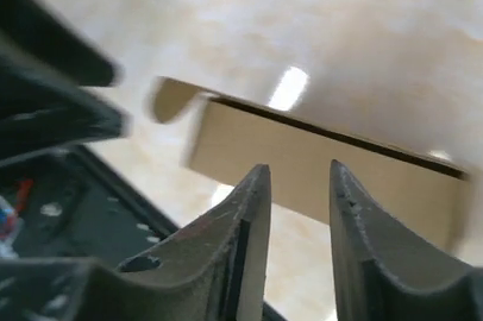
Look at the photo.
**how far forward along the gripper's pointing direction is the box located at (x=238, y=134) relative to the finger tips
Roughly is fine. Don't use digits.**
nine centimetres

**Relative to the gripper, how far over to the left or right is the box located at (x=238, y=134)? Roughly is fine. Don't use digits.**
left: four centimetres

